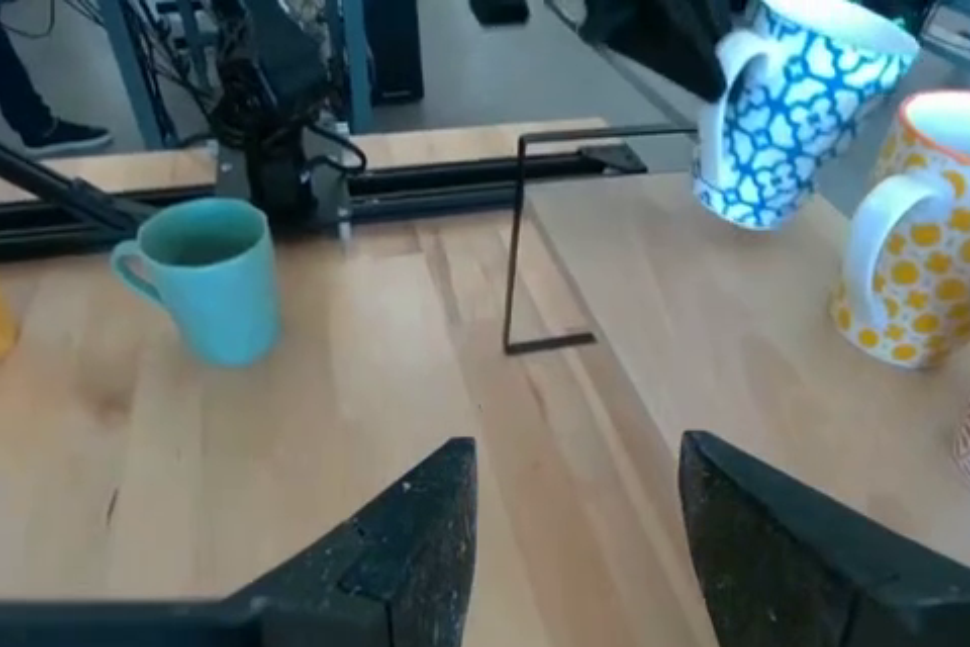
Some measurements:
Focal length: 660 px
For alignment with the held mug at (793, 106), what lateral step should the arm take? Report lengths in mm.
122 mm right.
How far should the end effector advance along its axis to be level with the held mug at (793, 106)? Report lengths in mm.
About 241 mm along the axis.
